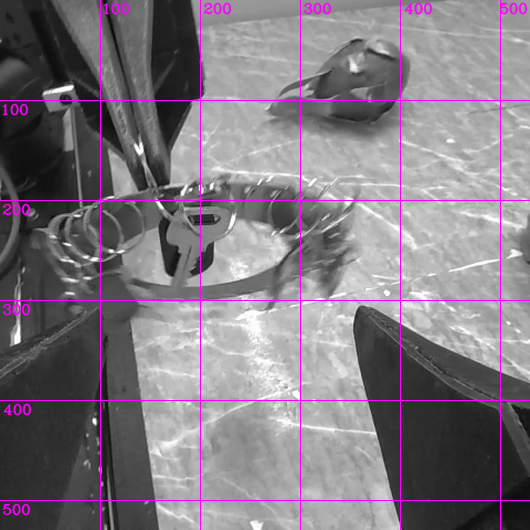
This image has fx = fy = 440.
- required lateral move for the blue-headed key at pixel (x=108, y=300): Left
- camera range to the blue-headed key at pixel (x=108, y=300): 0.16 m
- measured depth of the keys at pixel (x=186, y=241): 0.16 m
